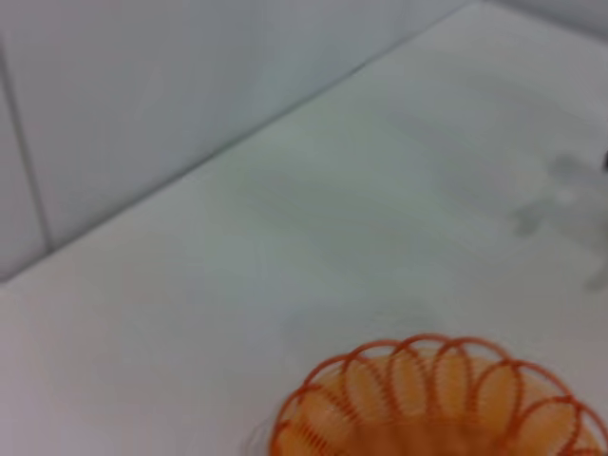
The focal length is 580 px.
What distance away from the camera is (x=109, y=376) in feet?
1.09

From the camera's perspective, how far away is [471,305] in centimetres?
40.7

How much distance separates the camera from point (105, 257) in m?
0.40

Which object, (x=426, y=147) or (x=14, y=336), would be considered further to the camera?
(x=426, y=147)

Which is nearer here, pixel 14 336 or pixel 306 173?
pixel 14 336

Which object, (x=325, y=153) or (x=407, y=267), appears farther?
(x=325, y=153)

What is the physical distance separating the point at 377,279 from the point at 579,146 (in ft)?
1.01

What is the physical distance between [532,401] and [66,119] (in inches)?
13.10

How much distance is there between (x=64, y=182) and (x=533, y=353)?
32.7cm

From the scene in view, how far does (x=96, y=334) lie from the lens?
35.3 centimetres

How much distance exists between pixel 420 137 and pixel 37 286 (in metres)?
0.36

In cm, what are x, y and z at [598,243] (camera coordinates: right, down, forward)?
(24.5, 1.1, 47.6)

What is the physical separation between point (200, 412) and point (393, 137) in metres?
0.33

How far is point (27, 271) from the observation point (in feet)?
1.26

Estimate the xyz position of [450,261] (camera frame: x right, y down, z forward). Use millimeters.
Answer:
(115, 24, 437)

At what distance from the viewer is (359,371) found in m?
0.35

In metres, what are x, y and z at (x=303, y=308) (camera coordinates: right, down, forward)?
(0.004, 0.052, 0.385)

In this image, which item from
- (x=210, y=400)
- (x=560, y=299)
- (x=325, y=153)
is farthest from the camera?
(x=325, y=153)

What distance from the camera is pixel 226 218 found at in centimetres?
43.9

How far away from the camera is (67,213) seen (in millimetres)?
395

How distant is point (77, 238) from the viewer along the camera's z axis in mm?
412

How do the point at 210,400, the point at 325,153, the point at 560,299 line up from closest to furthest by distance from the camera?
the point at 210,400, the point at 560,299, the point at 325,153

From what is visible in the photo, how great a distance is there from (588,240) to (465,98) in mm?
221
